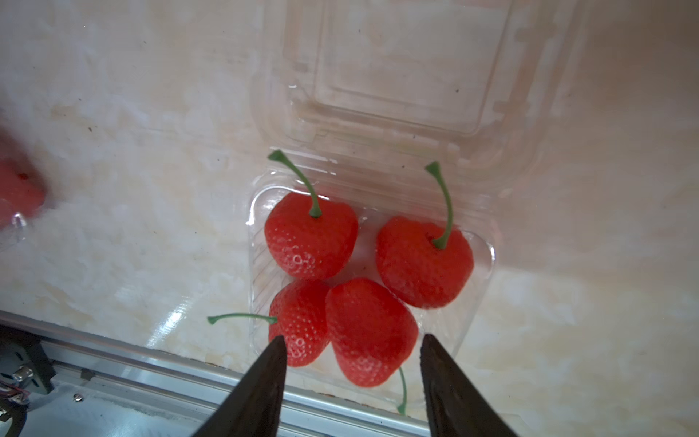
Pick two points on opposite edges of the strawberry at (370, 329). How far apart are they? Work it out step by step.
Physical size ≈ 3.7 cm
Opposite edges: (332, 345), (410, 313)
Size in pixels = √((410 − 332)² + (345 − 313)²) = 84 px
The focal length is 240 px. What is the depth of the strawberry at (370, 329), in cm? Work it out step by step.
Distance = focal length × physical size ÷ size in pixels = 240 × 3.7 ÷ 84 = 10.6 cm
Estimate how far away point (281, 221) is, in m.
0.107
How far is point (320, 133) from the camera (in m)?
0.116
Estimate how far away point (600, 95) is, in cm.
9.4
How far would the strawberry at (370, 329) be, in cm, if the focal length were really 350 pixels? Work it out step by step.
Distance = focal length × physical size ÷ size in pixels = 350 × 3.7 ÷ 84 = 15.4 cm
